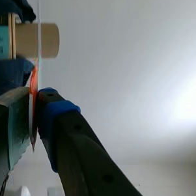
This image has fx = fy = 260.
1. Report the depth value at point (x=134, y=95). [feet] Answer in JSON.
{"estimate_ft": 5.0}
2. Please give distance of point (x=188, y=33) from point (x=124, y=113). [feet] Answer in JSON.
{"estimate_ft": 2.3}
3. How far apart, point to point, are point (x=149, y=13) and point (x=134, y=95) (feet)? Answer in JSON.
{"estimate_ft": 1.9}
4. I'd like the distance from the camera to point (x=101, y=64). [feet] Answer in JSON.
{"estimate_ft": 4.2}
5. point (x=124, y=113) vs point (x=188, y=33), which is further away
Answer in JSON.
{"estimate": "point (x=124, y=113)"}
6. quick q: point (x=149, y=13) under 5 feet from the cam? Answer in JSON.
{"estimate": true}
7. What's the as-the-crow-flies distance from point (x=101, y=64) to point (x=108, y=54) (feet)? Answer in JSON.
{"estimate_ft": 0.2}
